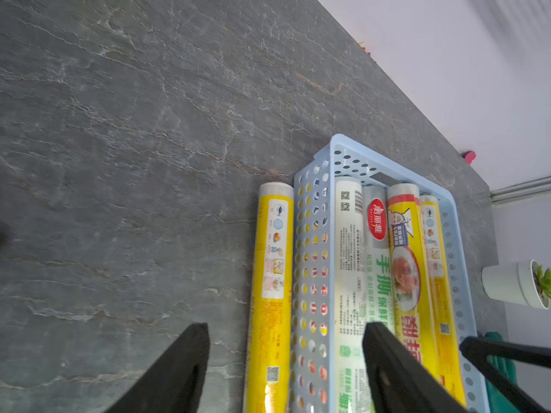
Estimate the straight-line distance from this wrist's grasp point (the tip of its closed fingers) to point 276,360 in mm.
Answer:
126

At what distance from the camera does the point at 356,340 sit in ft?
0.772

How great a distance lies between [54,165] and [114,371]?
154mm

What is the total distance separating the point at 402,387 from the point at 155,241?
202mm

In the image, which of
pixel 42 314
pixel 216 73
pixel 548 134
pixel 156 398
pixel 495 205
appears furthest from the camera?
pixel 495 205

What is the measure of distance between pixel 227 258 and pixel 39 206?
148 millimetres

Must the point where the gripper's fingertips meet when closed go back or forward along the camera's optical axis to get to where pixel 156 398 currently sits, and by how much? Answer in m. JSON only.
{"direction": "back", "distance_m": 0.030}

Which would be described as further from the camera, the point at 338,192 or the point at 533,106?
the point at 533,106

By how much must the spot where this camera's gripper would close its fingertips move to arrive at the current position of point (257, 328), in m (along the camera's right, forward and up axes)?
(-0.018, 0.109, -0.051)

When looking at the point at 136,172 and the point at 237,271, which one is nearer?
the point at 136,172

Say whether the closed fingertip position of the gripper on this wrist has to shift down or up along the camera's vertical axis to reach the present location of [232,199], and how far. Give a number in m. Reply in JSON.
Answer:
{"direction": "up", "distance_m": 0.056}

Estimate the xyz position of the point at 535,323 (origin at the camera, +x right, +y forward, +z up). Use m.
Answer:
(0.615, 0.533, -0.259)

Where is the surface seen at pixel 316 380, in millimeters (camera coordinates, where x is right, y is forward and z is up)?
(34, 189, -133)

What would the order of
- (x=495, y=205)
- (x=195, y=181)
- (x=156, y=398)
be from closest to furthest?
(x=156, y=398), (x=195, y=181), (x=495, y=205)

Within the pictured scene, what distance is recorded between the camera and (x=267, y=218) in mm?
232

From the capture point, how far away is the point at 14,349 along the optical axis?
155mm

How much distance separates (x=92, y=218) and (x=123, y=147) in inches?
2.49

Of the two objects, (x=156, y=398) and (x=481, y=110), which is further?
(x=481, y=110)

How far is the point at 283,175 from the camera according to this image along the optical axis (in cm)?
29.7

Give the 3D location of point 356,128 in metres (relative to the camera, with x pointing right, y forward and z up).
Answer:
(0.143, 0.402, 0.128)

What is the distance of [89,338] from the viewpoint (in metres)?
0.173

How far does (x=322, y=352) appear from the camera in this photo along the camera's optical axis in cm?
19.3

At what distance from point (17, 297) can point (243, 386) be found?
18.3cm

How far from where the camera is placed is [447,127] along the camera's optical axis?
604 mm

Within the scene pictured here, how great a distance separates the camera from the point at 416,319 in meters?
0.249

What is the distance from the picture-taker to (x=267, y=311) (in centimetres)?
20.7

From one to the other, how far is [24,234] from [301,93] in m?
0.333
